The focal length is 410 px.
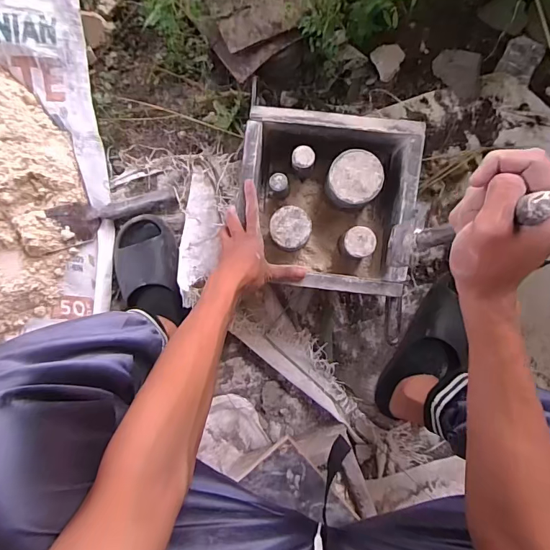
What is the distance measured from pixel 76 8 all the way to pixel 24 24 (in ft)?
0.320

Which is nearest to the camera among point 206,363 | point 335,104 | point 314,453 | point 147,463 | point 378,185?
point 147,463

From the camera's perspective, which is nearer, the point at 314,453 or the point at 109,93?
the point at 314,453

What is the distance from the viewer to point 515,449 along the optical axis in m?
0.306

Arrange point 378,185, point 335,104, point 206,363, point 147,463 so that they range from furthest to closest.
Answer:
point 335,104, point 378,185, point 206,363, point 147,463

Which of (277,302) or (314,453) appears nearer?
(314,453)

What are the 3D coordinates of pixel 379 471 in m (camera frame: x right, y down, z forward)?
(0.179, 0.338, 0.702)

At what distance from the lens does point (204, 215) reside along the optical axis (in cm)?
66.7

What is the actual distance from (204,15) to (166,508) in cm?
68.9

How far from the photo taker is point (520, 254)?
27.1 cm

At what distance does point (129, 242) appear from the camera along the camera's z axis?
2.205 ft

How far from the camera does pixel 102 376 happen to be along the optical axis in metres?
0.352

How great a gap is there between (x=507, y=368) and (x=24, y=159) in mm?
754

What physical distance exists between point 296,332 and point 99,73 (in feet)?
1.873

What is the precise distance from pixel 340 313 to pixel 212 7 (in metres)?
0.544

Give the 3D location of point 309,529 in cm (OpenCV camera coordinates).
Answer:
(3.6, 26.9, 43.0)

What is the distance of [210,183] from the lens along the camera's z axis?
677 mm

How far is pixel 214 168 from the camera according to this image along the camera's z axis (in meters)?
0.673

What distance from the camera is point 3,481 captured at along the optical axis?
244 millimetres

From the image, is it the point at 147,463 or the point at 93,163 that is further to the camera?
the point at 93,163

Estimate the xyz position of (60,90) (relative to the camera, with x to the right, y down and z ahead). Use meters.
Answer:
(-0.362, -0.311, 0.687)

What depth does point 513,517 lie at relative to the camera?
30.3 cm

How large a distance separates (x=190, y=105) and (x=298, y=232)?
12.41 inches
